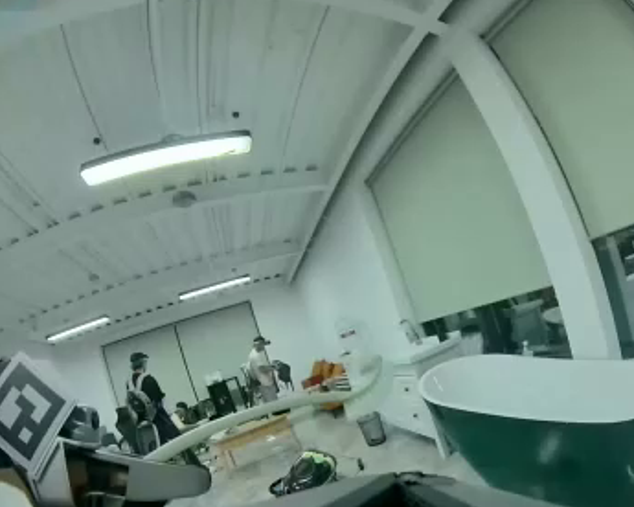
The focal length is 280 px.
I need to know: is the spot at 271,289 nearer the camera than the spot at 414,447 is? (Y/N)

N.

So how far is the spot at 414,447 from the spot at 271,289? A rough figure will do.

Around 4.1 metres.

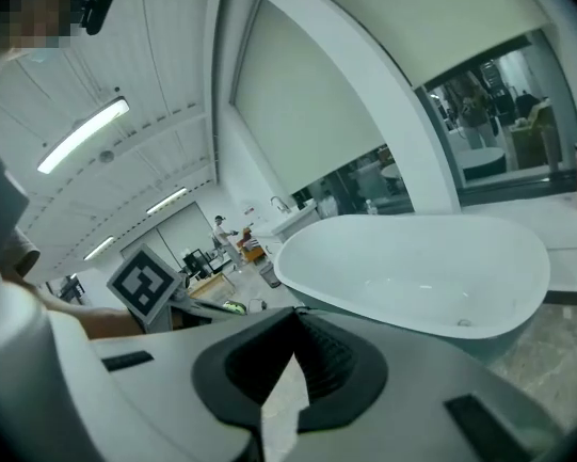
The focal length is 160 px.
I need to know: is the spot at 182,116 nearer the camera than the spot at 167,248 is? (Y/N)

Y.

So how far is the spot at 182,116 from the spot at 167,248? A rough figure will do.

Around 4.2 metres.

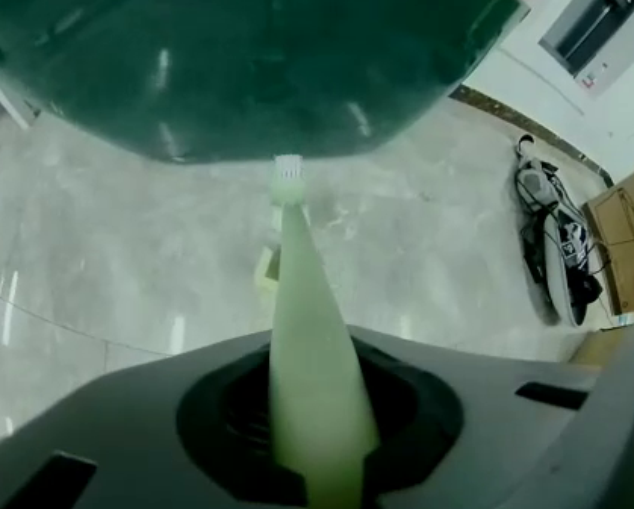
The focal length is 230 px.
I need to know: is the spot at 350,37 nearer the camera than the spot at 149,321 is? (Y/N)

Y.

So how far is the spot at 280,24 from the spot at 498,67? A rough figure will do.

Around 1.1 metres.

